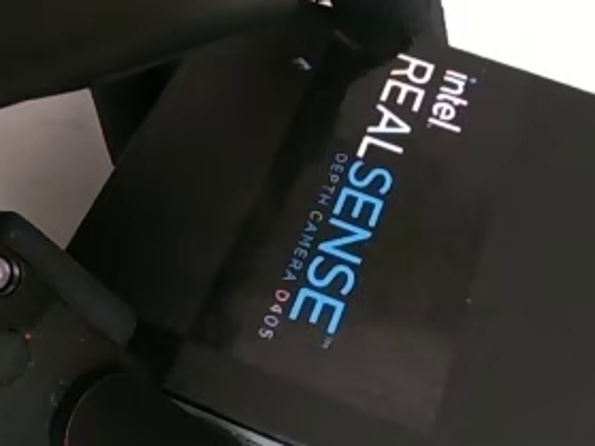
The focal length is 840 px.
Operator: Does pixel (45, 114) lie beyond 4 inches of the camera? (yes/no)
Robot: Yes.
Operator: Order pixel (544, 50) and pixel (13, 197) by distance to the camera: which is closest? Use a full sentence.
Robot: Between pixel (13, 197) and pixel (544, 50), the nearer to the camera turns out to be pixel (13, 197).
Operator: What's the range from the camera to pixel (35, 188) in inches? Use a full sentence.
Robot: Looking through the camera, pixel (35, 188) is about 8.4 inches away.
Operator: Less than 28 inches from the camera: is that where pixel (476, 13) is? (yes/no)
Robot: Yes.
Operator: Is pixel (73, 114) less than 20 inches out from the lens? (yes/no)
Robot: Yes.
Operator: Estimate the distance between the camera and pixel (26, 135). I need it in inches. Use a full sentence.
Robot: The camera's distance to pixel (26, 135) comes out to 8.6 inches.
